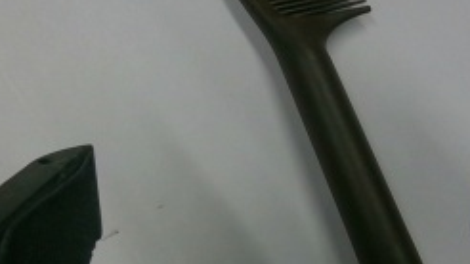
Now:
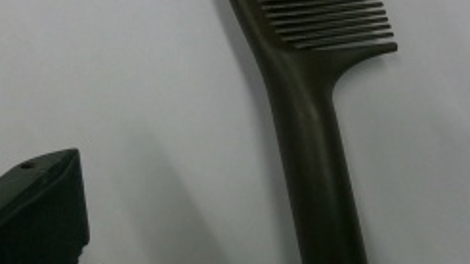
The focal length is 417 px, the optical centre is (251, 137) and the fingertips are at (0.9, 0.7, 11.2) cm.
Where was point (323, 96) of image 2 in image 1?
[319, 45]
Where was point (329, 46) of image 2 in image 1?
[315, 13]
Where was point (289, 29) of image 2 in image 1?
[282, 2]
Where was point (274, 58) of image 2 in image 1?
[273, 23]
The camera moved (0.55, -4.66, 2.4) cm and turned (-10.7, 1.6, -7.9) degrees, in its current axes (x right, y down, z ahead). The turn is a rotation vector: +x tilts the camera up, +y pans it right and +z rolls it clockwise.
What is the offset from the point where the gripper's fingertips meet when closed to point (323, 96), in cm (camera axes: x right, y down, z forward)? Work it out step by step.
Same point in image 1: (319, 45)
Lens distortion: small
Without the rotation = (319, 45) rotated by (10.7, -1.6, 7.9) degrees = (329, -30)
Disparity in y = -30 - 96 = -126 px
Pixels from centre = -30 - 137 = -167 px
Depth = (focal length * move down - pixels from centre * move ahead) / disparity = (417 * (-4.66) - (-167) * 2.4) / (-126) = (-1943.22 - (-400.8)) / (-126) = -1542.42 / (-126) = 12.2 cm
Right of the camera = (x - centre x) * depth / focal length = (323 - 251) * 12.2 / 417 = 2.1 cm
Down from the camera = (y - centre y) * depth / focal length = (96 - 137) * 12.2 / 417 = -1.2 cm
Offset = (right, down, depth) - fingertips = (2.1, -1.2, 12.2) - (0.9, 0.7, 11.2) = (1.2, -1.9, 1.0) cm
Between the fingers? maybe
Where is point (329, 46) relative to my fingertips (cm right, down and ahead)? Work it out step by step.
Same point in image 1: (315, 13)
Lens distortion: small
Without the rotation = (315, 13) rotated by (10.7, -1.6, 7.9) degrees = (331, -66)
Disparity in y = -66 - 46 = -112 px
Pixels from centre = -66 - 137 = -203 px
Depth = (focal length * move down - pixels from centre * move ahead) / disparity = (417 * (-4.66) - (-203) * 2.4) / (-112) = (-1943.22 - (-487.2)) / (-112) = -1456.02 / (-112) = 13.0 cm
Right of the camera = (x - centre x) * depth / focal length = (329 - 251) * 13.0 / 417 = 2.4 cm
Down from the camera = (y - centre y) * depth / focal length = (46 - 137) * 13.0 / 417 = -2.8 cm
Offset = (right, down, depth) - fingertips = (2.4, -2.8, 13.0) - (0.9, 0.7, 11.2) = (1.5, -3.5, 1.8) cm
Between the fingers? no
